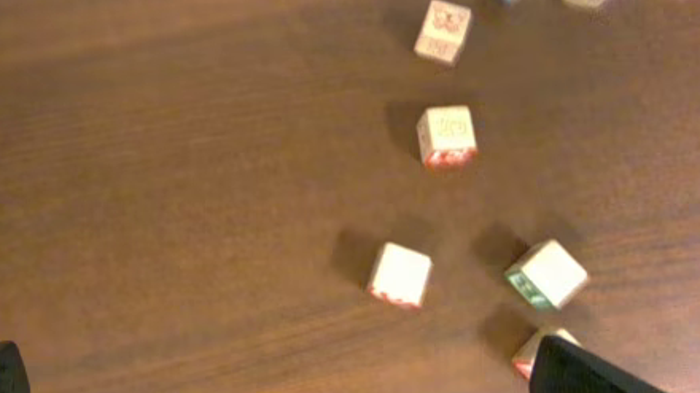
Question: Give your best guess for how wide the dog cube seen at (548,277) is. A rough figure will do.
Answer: 4 cm

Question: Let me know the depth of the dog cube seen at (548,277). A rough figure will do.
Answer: 32 cm

